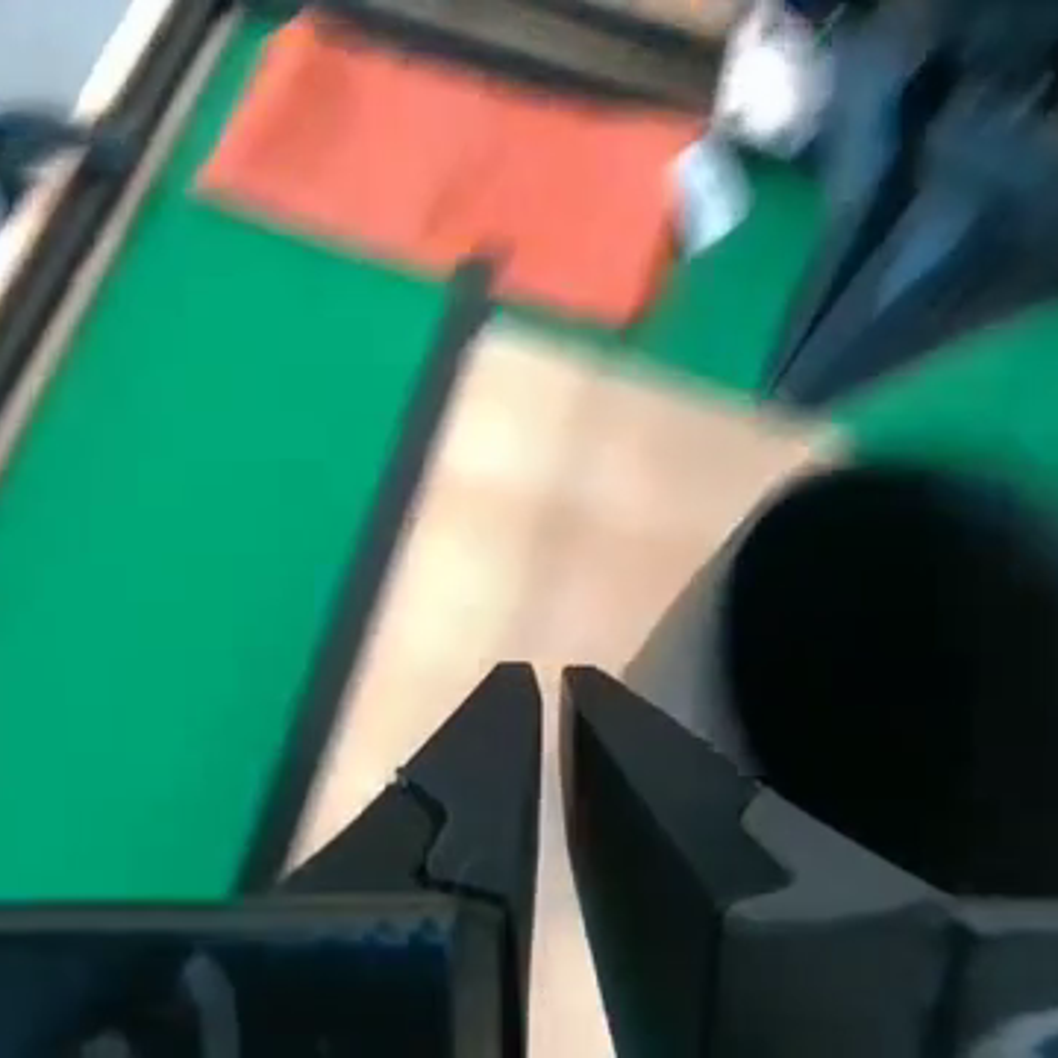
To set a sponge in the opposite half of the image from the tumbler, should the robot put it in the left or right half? left
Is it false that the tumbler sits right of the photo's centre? no
